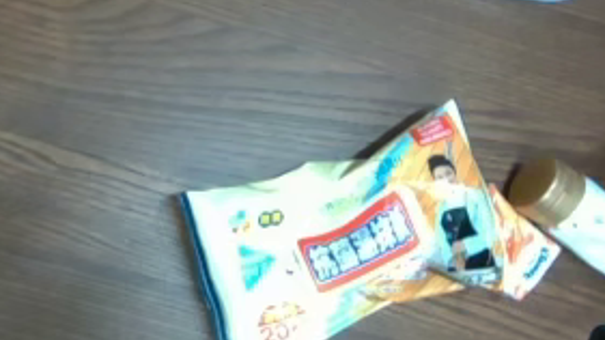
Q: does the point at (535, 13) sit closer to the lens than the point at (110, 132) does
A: nope
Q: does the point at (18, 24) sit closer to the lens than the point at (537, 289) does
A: yep
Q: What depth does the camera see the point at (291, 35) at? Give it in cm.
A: 53.6 centimeters
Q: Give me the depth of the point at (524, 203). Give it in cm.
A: 53.7 centimeters
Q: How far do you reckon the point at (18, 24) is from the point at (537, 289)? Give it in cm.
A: 43.6 centimeters
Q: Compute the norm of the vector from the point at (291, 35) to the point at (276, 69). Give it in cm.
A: 3.0 centimeters
